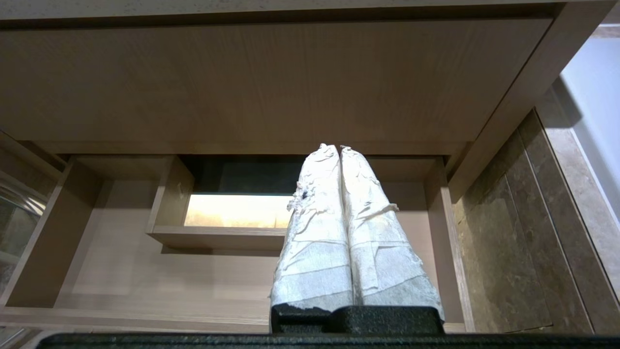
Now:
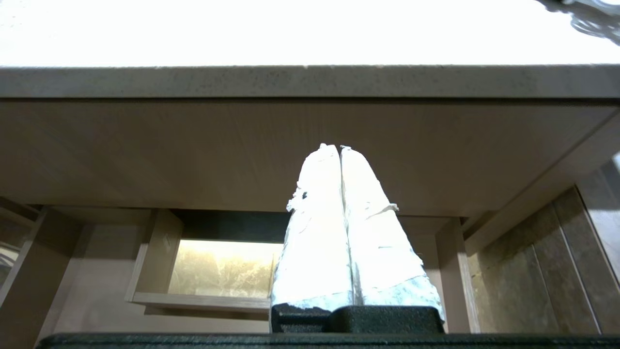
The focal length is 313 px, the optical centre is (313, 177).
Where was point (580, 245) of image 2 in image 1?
[540, 161]
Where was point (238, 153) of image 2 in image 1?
[248, 78]
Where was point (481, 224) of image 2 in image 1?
[461, 160]
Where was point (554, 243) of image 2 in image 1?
[521, 167]
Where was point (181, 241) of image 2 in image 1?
[192, 194]
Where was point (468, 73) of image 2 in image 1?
out of view
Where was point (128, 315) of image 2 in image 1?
[146, 255]
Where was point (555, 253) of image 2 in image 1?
[523, 175]
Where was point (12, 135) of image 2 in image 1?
[61, 64]
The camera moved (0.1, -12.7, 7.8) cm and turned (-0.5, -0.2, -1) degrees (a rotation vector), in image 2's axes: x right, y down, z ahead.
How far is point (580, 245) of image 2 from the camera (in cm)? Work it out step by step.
Same point in image 1: (540, 161)
Lens distortion: small
Without the rotation = (540, 161) rotated by (0.5, 0.2, 1) degrees = (542, 162)
Shift in y = 162 - 245 = -83 px
Pixels from centre = 162 - 177 = -15 px
Depth = (focal length * move down - pixels from centre * move ahead) / shift = (313 * (-12.7) - (-15) * 7.8) / (-83) = (-3975.1 - (-117)) / (-83) = -3858.1 / (-83) = 46.5 cm
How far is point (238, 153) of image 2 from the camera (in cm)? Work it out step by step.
Same point in image 1: (248, 78)
Lens distortion: small
Without the rotation = (248, 78) rotated by (0.5, 0.2, 1) degrees = (251, 74)
Shift in y = 74 - 153 = -79 px
Pixels from centre = 74 - 177 = -103 px
Depth = (focal length * move down - pixels from centre * move ahead) / shift = (313 * (-12.7) - (-103) * 7.8) / (-79) = (-3975.1 - (-803.4)) / (-79) = -3171.7 / (-79) = 40.1 cm
